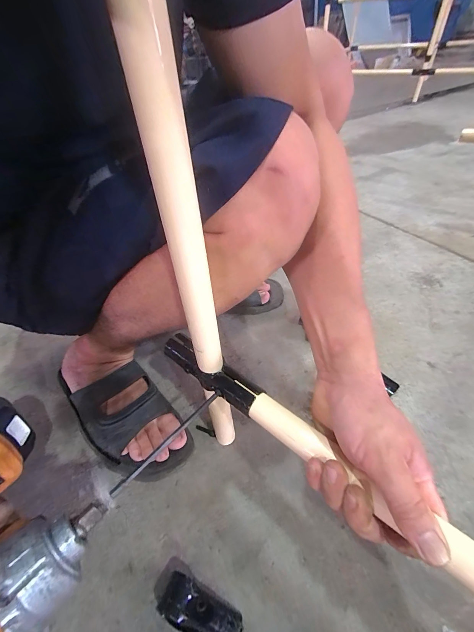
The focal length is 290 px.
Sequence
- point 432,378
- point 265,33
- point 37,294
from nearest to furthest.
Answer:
point 265,33, point 37,294, point 432,378

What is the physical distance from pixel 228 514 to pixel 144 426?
0.15 meters

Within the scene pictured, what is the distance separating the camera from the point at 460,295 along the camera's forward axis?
23.59 inches

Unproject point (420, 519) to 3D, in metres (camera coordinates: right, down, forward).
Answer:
(0.122, 0.135, 0.192)

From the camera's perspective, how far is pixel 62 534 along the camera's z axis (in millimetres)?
204

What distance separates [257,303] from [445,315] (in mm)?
370

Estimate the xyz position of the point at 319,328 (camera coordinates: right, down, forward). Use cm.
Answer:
(7.7, 1.2, 26.8)

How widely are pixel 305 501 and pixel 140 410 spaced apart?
246 mm

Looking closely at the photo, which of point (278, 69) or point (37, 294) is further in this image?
point (37, 294)

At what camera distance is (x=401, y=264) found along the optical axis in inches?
26.80

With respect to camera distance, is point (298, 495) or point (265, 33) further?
point (298, 495)

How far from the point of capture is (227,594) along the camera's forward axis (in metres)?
0.31

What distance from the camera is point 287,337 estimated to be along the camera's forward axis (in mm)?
555

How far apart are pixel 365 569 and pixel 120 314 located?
1.257 ft

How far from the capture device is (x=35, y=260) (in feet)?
0.93

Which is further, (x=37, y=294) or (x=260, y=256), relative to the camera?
(x=37, y=294)

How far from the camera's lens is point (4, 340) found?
606mm

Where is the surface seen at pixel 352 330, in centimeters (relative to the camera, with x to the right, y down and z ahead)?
(9.9, 1.2, 24.8)

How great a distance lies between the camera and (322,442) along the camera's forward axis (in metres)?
0.25

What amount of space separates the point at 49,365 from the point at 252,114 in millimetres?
555

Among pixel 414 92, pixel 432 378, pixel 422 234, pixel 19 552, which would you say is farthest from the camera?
pixel 414 92

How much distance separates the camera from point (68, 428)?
45.2 centimetres

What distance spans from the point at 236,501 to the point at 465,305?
1.860 feet
